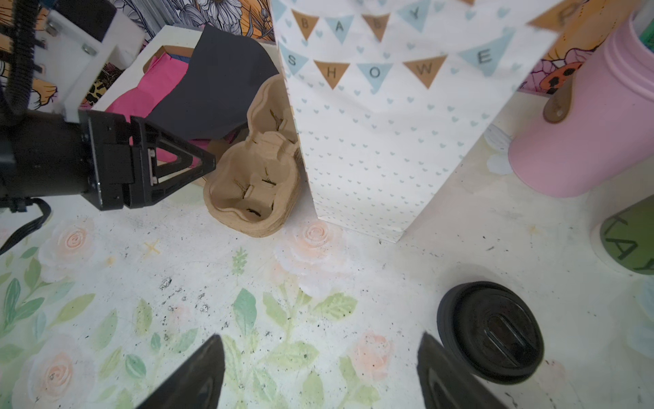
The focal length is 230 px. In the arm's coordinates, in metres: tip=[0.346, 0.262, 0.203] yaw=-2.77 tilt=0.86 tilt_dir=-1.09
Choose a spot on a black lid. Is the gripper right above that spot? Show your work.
Black lid: at (489, 331)
Where the gripper would land: (339, 327)
Error right in the image ≈ 0.146 m
Error up in the image ≈ -0.002 m
Image right, in the arm's axes = (cos(yaw), sin(yaw)) = (cos(-2.77), sin(-2.77)) = (-0.932, -0.363)
Image up, in the arm's axes = (-sin(yaw), cos(yaw)) = (0.363, -0.932)
Move = error right · image right + error up · image up = 0.146 · (-0.932, -0.363) + (-0.002) · (0.363, -0.932) = (-0.137, -0.051) m
Target = tip + move = (0.346, 0.262) + (-0.137, -0.051) = (0.209, 0.211) m
Distance to move = √((-0.137)² + (-0.051)²) = 0.146 m
Lined up (within 0.02 m)? 0.146 ≥ 0.02, so no
